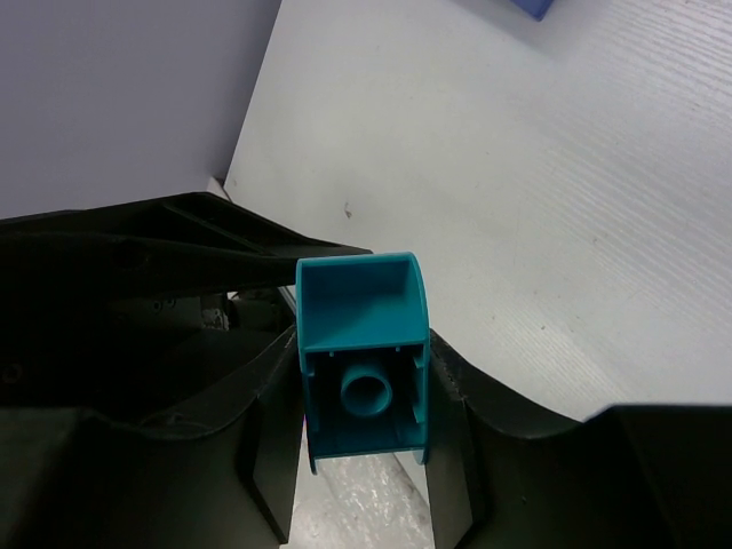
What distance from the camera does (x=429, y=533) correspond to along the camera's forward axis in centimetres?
38.6

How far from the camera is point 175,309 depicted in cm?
18.1

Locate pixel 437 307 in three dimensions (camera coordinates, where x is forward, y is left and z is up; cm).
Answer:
(38.0, -6.3, -2.9)

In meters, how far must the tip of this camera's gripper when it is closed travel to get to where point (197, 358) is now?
0.065

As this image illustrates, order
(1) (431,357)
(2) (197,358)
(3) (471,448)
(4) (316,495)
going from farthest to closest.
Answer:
(4) (316,495) > (2) (197,358) > (1) (431,357) > (3) (471,448)

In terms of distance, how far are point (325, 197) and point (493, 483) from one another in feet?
1.516

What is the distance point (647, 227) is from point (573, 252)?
0.046 m

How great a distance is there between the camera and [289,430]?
105mm

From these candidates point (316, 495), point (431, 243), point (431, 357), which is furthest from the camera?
point (316, 495)

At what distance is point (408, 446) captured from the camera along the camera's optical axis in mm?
126

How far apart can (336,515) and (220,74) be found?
58.4cm

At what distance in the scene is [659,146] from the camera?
0.841 ft

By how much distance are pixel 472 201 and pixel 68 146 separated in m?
0.543

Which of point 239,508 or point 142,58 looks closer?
point 239,508

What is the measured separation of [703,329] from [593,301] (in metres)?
0.060

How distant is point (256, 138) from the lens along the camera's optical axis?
0.619 m

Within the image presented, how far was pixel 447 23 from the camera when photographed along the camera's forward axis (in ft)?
1.218

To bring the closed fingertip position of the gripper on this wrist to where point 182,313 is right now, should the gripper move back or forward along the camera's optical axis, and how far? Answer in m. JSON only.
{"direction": "forward", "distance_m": 0.036}

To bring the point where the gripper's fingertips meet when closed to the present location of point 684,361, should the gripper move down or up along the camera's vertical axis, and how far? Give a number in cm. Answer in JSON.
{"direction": "down", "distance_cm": 2.9}

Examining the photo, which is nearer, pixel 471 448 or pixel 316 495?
pixel 471 448

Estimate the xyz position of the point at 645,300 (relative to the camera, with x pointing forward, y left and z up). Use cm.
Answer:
(26.2, -16.6, -1.6)

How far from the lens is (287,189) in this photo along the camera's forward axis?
0.559 m

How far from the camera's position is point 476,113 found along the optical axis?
351 millimetres

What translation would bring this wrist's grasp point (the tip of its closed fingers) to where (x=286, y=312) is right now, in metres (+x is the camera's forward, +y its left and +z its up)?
(0.411, 0.094, -0.029)

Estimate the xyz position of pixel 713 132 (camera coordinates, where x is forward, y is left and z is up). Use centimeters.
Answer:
(23.8, -18.8, 7.5)

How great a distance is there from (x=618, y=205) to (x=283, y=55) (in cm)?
45.6
